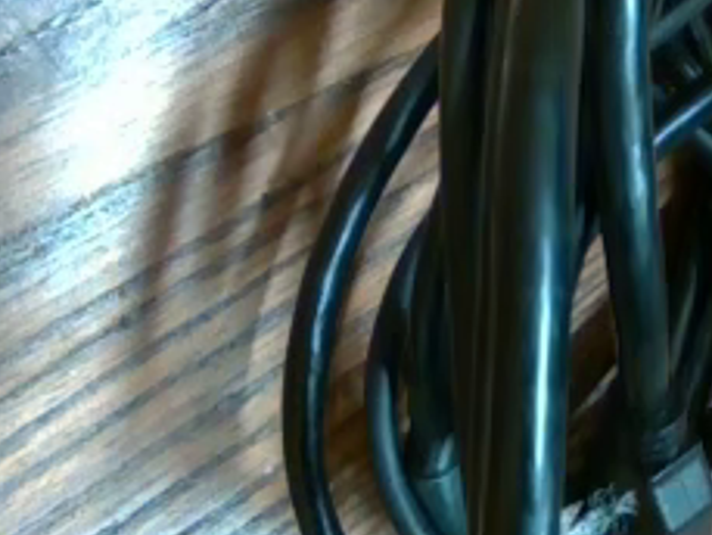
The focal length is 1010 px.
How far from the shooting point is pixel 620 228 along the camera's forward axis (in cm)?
9.1

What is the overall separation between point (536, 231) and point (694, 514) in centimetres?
7.3

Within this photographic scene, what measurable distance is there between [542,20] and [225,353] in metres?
0.070

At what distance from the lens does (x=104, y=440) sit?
127mm

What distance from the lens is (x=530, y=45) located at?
77 mm

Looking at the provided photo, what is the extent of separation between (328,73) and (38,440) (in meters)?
0.056

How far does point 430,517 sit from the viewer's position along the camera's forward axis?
13.4 centimetres

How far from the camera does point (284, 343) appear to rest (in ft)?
0.444

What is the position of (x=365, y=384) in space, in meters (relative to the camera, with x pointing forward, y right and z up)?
(0.132, 0.002, -0.015)

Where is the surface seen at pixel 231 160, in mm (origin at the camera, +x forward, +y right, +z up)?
(129, -15, 13)

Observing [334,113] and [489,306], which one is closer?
[489,306]

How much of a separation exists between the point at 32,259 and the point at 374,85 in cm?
4.7

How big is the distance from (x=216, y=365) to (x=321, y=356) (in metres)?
0.014

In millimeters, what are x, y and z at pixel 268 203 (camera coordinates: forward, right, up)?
(132, -11, 8)

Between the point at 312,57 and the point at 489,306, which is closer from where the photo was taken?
the point at 489,306

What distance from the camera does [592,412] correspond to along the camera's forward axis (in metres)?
0.150

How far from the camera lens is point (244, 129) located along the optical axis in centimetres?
12.9

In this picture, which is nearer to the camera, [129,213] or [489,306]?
[489,306]

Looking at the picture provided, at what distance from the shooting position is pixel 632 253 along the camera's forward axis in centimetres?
9.2

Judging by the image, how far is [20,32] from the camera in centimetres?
11.8
